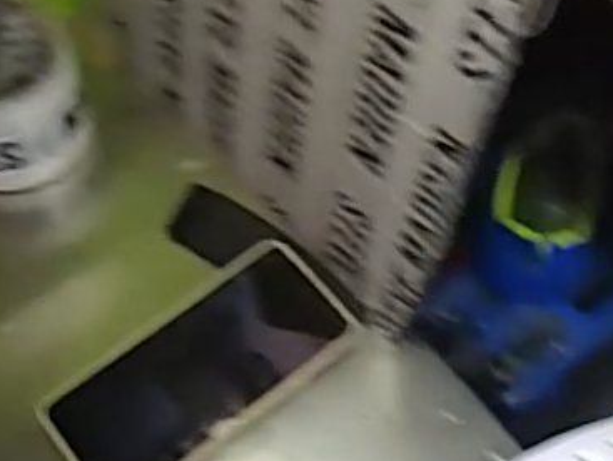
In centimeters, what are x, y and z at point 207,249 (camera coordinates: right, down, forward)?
(-6.0, 1.2, 57.5)

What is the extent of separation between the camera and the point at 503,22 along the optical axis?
0.356m

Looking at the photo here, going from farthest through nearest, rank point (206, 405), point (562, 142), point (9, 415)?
1. point (9, 415)
2. point (562, 142)
3. point (206, 405)

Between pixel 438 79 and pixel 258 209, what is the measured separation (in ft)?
0.727

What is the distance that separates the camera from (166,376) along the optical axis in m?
0.524

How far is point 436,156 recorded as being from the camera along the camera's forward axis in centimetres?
42.8

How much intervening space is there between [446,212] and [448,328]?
0.547ft

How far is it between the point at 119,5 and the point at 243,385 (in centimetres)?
28.4

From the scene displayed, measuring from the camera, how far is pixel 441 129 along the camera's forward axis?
414mm

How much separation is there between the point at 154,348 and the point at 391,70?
0.693 ft

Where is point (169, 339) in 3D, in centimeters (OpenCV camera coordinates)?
(-7.7, 6.1, 53.2)

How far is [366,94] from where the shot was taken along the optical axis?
45.2 cm

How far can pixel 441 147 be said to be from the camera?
0.422 metres

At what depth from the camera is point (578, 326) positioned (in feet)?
1.907

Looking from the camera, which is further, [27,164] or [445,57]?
[27,164]

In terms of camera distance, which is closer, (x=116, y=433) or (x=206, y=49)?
(x=116, y=433)

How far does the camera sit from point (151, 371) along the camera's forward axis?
526 mm

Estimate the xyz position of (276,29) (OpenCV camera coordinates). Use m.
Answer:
(-0.016, -0.104, 0.490)

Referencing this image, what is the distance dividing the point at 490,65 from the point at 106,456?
0.285 meters

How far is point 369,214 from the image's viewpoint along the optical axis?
498 millimetres

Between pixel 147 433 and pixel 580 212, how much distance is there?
0.921 ft

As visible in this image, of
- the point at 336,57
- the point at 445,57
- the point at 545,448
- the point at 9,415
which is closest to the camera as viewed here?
the point at 545,448

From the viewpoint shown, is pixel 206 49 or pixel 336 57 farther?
pixel 206 49
